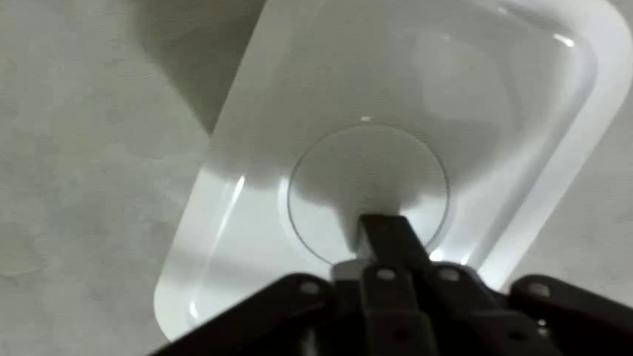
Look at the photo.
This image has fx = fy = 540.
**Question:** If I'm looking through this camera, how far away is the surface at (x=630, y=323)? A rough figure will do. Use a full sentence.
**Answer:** From the lens, the surface at (x=630, y=323) is about 110 mm away.

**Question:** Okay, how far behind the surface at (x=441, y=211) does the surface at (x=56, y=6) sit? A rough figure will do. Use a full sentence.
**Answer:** The front-to-back separation from the surface at (x=441, y=211) back to the surface at (x=56, y=6) is 117 mm.

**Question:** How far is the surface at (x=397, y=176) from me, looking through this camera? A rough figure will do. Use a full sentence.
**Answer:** Relative to the camera, the surface at (x=397, y=176) sits at a depth of 184 mm.

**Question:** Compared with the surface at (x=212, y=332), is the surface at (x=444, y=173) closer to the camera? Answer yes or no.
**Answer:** No

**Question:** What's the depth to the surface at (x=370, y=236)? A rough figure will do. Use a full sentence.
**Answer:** The surface at (x=370, y=236) has a depth from the camera of 153 mm.

